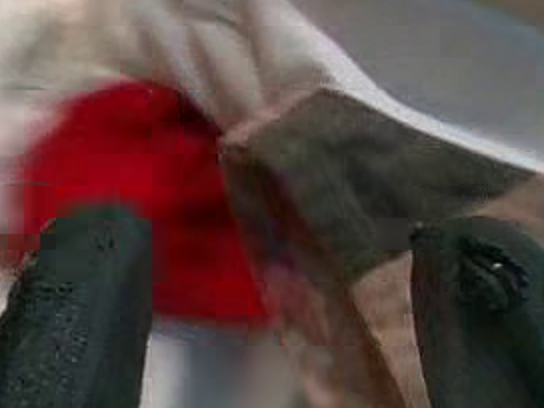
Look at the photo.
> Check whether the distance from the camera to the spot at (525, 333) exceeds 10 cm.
no
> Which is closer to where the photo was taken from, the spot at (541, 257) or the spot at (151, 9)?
spot at (541, 257)
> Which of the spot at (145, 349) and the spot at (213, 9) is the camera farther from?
spot at (213, 9)
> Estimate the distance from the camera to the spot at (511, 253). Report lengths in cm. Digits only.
8.5
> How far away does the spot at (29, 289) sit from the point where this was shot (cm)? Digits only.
7.3
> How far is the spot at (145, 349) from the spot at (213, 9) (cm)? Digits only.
15.9
